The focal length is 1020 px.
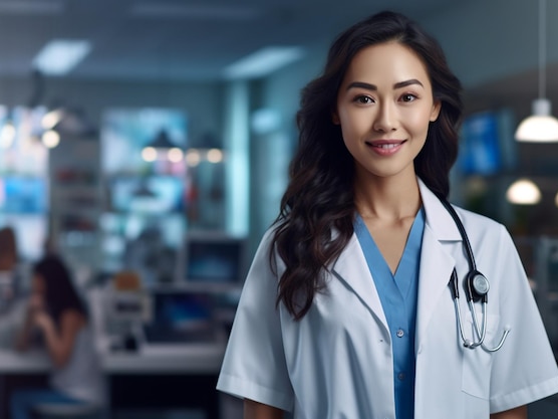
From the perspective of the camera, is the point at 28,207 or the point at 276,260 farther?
the point at 28,207

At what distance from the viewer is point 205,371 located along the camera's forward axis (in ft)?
17.1

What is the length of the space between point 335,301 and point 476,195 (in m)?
7.27

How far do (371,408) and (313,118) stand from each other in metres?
0.47

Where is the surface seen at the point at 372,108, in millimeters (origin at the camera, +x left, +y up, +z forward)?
(-140, 151, 1525)

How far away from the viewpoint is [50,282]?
5468 mm

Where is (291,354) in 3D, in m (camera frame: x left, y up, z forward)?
(-0.02, -0.22, 1.57)

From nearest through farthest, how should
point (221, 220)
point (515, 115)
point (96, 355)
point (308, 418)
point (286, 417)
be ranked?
point (308, 418), point (286, 417), point (96, 355), point (515, 115), point (221, 220)

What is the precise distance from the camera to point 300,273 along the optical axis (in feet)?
5.10

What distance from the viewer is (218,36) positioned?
29.2 feet

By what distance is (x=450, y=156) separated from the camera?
1693 mm

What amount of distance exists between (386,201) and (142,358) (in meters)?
3.64

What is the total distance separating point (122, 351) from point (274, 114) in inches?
217

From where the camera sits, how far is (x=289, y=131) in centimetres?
1002

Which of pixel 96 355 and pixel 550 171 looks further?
pixel 550 171

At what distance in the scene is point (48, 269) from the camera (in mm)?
5480

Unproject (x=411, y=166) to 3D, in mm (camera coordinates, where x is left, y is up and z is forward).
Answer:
(-211, 69, 1625)

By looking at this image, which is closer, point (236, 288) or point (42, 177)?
point (236, 288)

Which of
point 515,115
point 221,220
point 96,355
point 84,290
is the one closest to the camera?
point 96,355

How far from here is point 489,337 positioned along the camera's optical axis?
1551 mm

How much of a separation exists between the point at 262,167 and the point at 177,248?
176cm

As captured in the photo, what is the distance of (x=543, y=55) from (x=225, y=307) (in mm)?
2755

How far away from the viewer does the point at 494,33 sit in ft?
22.5
